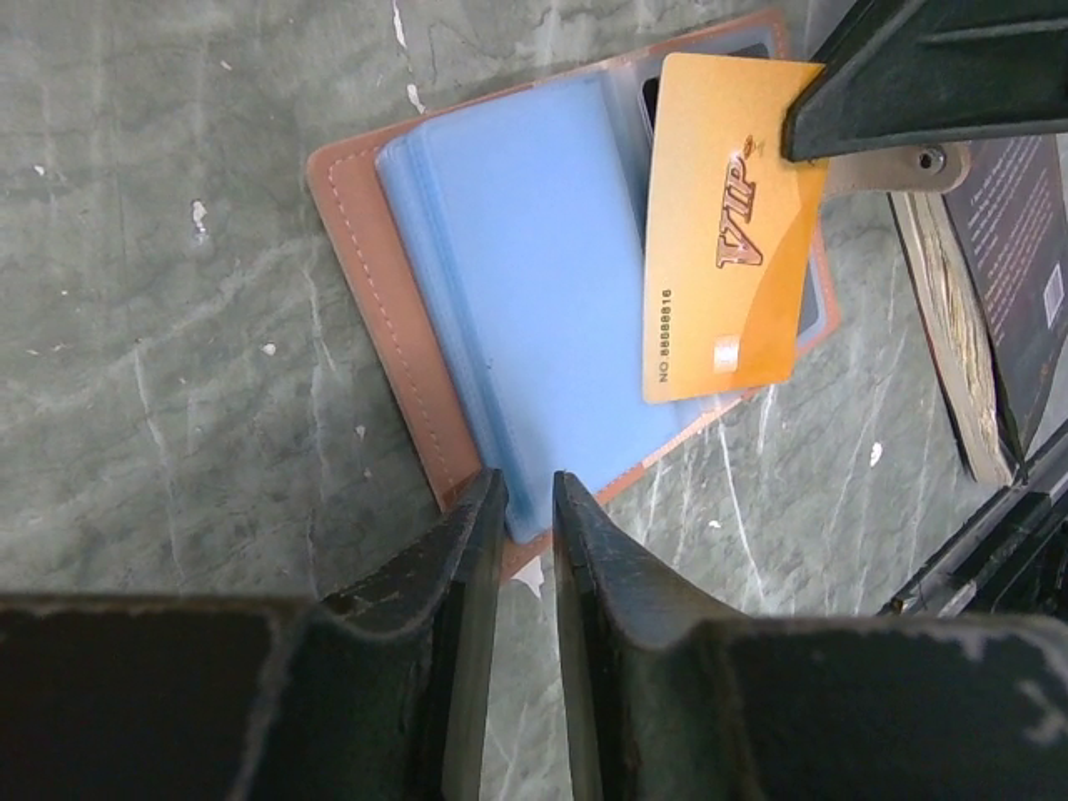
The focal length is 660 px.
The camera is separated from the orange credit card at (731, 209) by 17 centimeters.
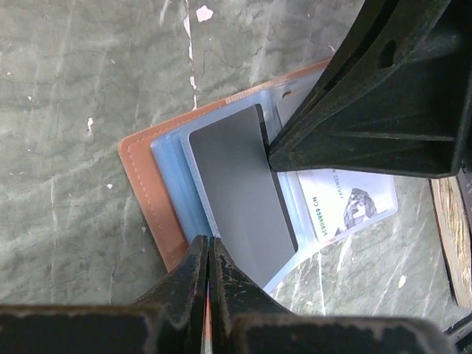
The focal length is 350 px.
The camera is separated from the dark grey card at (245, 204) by 17 centimeters.
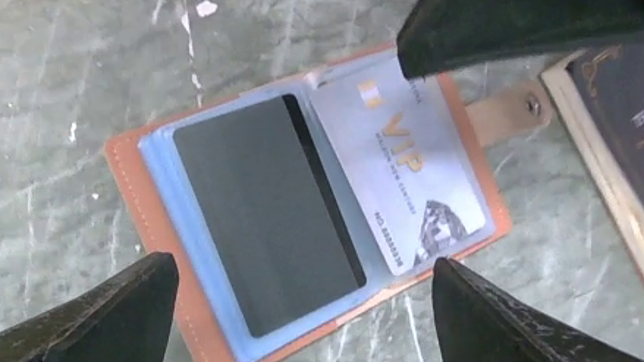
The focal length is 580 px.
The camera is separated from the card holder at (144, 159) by 21 centimeters.
